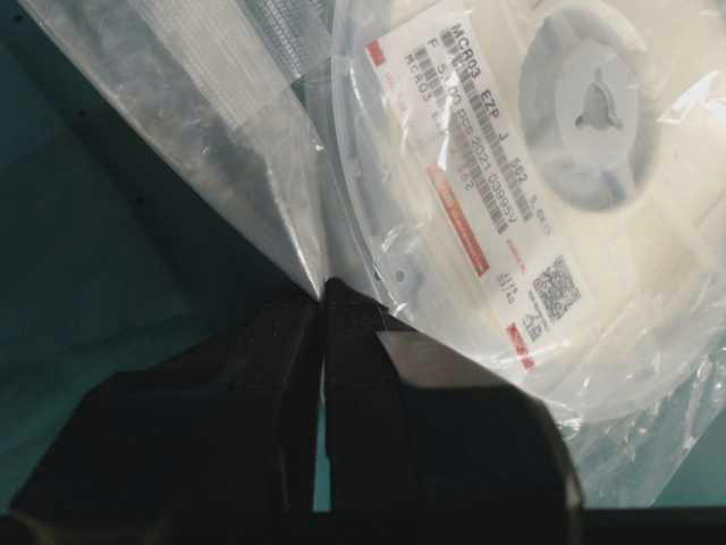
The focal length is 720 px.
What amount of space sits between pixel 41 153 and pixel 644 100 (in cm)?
17.5

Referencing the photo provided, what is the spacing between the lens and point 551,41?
19.7cm

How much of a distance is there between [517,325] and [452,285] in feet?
0.079

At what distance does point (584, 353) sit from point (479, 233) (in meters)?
0.052

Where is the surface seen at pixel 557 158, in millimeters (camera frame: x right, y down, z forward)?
(57, -30, 200)

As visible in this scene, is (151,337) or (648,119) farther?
(648,119)

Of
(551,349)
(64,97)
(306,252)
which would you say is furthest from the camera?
(551,349)

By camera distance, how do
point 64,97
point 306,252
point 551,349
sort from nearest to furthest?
point 64,97
point 306,252
point 551,349

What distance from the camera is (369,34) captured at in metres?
0.173

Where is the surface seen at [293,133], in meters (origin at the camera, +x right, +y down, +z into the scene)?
(-0.013, -0.031, 0.165)

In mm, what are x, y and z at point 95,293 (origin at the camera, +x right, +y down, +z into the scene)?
(-47, 5, 134)

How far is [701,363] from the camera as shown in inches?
9.20

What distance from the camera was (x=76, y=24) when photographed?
0.150m

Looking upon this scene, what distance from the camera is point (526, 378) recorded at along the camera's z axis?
0.196 m

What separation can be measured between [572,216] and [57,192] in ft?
0.450

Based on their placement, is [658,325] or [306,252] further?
[658,325]

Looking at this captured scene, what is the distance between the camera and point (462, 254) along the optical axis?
0.187 m

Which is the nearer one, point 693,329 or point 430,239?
point 430,239

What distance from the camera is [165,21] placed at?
155 mm

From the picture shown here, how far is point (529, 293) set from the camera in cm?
19.7

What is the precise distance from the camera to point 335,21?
0.557ft

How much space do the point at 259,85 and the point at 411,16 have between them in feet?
0.145
